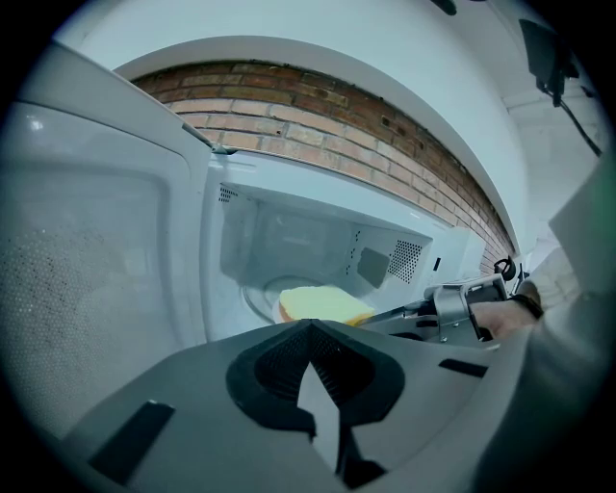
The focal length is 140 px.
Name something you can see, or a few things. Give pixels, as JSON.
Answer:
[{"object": "food", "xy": [323, 305]}]

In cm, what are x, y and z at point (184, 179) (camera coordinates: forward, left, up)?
(7.9, 8.7, 4.8)

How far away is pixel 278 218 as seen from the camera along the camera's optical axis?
38.7 cm

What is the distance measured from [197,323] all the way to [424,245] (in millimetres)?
314

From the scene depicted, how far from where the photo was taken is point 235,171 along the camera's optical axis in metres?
0.11

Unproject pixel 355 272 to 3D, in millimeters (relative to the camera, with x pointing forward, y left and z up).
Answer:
(378, -128, -69)

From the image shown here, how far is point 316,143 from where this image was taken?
380 mm

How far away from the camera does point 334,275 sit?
0.44 metres

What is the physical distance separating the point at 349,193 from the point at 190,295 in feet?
0.60

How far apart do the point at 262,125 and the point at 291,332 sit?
499mm

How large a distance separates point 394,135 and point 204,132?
63.6cm

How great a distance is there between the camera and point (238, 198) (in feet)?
0.59

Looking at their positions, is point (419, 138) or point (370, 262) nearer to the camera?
point (370, 262)

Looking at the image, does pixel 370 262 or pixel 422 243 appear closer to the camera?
pixel 422 243

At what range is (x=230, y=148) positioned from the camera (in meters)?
0.11

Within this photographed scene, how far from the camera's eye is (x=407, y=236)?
22.4cm

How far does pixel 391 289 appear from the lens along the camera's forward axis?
0.803ft

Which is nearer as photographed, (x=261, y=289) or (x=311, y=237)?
(x=261, y=289)
